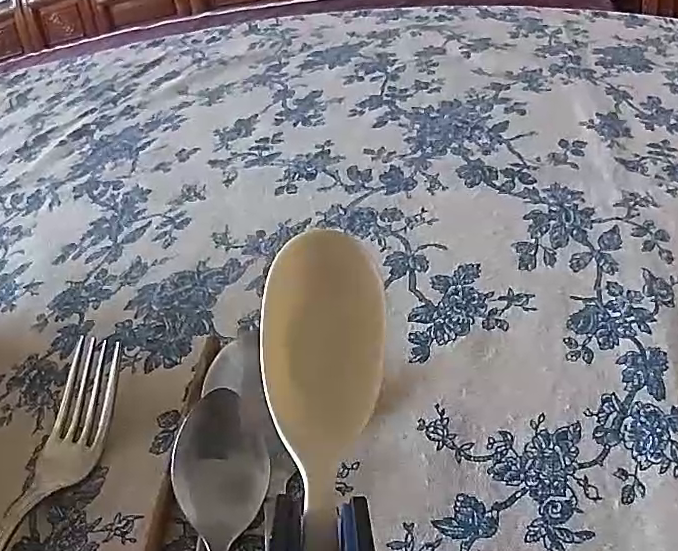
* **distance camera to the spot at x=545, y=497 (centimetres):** 16
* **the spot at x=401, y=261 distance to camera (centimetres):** 26
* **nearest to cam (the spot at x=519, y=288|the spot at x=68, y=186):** spot at x=519, y=288
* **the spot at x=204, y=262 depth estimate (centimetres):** 28
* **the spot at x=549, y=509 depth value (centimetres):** 16
